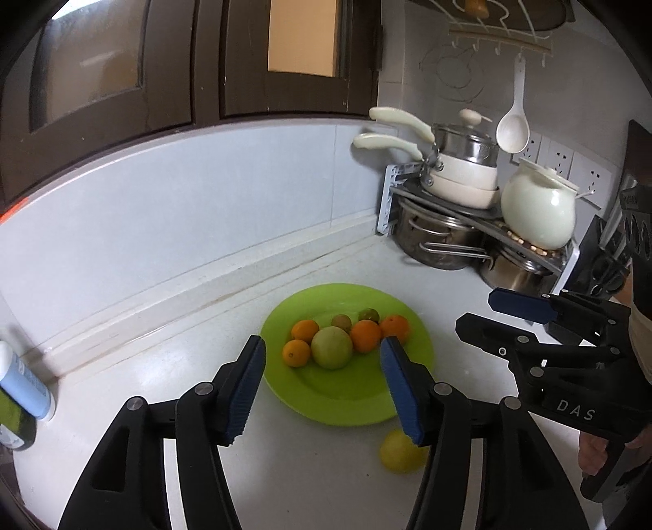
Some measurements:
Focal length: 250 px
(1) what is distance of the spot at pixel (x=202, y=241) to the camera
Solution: 32 centimetres
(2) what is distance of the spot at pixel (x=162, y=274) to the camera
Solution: 30 centimetres
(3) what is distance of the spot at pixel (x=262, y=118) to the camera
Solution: 34 centimetres
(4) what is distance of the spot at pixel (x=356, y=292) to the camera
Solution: 38 centimetres
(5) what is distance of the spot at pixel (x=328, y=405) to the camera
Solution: 24 centimetres
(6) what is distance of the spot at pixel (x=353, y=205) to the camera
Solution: 50 centimetres
